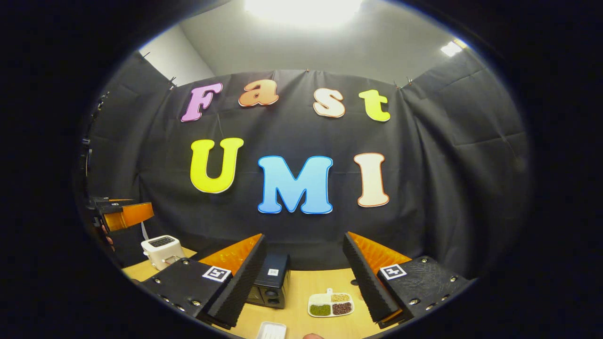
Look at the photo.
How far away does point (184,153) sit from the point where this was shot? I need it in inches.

24.6 in

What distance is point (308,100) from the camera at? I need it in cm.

70.8 cm

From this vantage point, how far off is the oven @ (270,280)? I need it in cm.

31.0 cm

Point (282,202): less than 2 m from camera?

yes

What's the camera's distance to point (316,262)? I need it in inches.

22.8 in

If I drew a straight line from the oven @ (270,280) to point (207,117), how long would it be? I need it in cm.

88.3 cm

